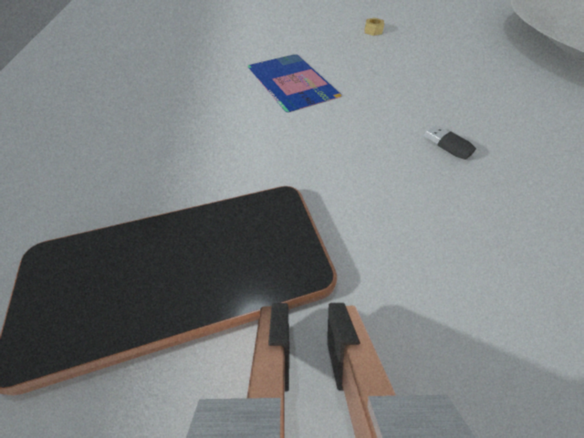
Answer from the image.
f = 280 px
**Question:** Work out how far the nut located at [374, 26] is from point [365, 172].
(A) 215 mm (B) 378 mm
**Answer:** A

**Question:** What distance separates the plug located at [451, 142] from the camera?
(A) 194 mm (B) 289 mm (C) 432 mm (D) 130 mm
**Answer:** A

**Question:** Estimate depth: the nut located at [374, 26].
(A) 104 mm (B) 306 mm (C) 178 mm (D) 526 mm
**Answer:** B

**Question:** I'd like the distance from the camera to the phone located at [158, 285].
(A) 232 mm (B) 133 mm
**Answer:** B

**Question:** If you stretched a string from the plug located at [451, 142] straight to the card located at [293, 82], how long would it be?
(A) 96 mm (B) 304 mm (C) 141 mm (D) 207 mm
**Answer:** C

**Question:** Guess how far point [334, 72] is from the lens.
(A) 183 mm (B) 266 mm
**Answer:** B

